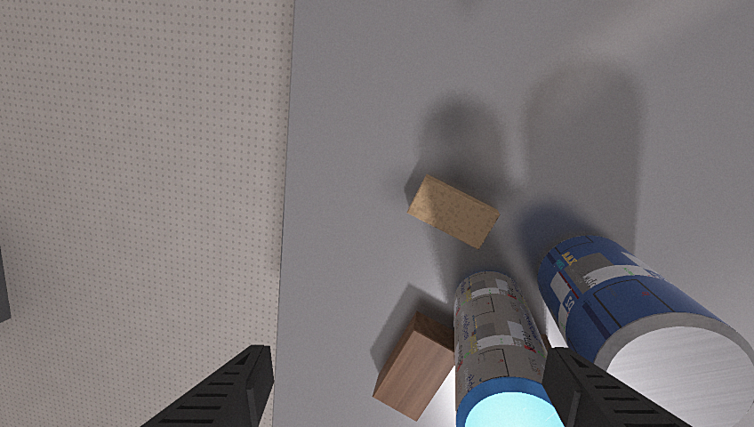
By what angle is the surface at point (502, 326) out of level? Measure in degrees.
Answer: roughly 90 deg
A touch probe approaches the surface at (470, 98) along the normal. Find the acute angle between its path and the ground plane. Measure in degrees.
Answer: roughly 90 deg
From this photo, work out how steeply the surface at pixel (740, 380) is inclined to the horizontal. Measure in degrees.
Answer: roughly 0 deg
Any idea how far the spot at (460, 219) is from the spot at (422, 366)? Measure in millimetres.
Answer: roughly 117 mm
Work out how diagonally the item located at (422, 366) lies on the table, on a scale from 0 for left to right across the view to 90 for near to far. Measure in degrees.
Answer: roughly 64 deg
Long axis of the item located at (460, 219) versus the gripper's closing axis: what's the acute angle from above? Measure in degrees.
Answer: roughly 25 deg
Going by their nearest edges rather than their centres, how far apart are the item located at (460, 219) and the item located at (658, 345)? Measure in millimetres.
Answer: roughly 46 mm
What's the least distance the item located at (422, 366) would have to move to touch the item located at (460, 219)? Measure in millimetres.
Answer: roughly 75 mm
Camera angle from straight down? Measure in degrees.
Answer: roughly 18 deg
